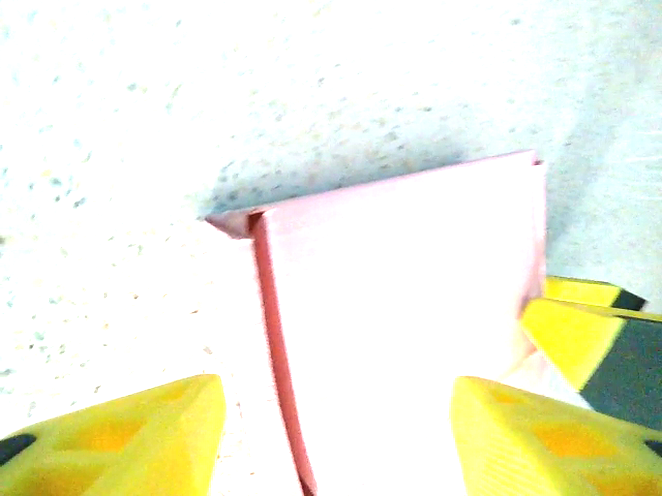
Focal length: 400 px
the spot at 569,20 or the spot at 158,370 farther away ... The spot at 569,20
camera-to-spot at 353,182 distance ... 18.0 cm
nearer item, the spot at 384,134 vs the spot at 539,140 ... The spot at 384,134
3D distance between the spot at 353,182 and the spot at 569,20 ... 21.4 cm
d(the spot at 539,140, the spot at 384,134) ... 14.1 cm
